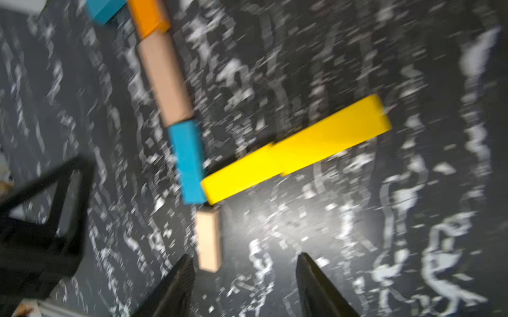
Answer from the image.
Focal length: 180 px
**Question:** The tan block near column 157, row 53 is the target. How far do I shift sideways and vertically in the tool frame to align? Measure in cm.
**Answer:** left by 10 cm and up by 10 cm

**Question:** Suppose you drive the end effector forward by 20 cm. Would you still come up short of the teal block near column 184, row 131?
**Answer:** no

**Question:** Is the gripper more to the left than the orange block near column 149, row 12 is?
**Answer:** no

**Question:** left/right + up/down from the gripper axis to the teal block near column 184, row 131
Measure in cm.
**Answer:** left by 7 cm and up by 3 cm

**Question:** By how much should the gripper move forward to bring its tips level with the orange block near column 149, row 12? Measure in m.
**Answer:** about 0.17 m

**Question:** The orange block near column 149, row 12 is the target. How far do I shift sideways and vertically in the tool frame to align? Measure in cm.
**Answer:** left by 10 cm and up by 13 cm

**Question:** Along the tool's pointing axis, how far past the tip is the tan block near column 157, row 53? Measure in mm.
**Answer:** about 155 mm

